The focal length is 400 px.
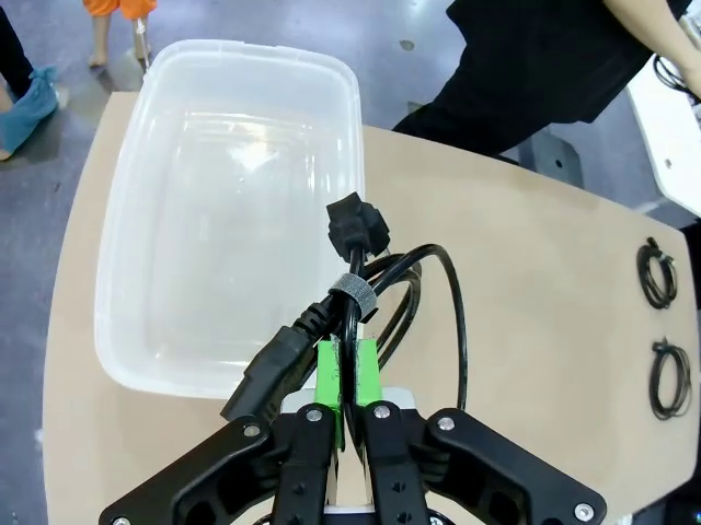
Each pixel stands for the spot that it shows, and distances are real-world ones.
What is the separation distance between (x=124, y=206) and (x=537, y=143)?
1.40m

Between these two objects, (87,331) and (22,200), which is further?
(22,200)

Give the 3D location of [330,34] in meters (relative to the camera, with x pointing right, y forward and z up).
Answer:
(-0.092, 1.693, 1.142)

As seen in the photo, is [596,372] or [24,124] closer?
[596,372]

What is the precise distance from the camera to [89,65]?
128.1 cm

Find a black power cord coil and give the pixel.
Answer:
(353,287)

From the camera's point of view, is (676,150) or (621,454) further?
(676,150)

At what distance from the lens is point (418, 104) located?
172.3 cm

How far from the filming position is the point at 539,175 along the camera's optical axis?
23.02 inches

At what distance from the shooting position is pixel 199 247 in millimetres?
393

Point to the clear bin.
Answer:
(236, 46)

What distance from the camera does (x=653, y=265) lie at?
64.7 centimetres

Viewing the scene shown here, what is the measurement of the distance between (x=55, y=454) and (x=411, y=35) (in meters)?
2.22

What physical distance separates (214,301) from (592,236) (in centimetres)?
59.9

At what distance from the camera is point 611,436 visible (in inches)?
20.14

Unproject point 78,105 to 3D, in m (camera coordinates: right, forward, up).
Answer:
(-1.088, 1.234, 0.660)

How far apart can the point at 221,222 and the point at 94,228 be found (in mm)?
146

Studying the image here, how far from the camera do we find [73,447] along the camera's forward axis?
0.31 meters

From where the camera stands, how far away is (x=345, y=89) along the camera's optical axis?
1.234ft
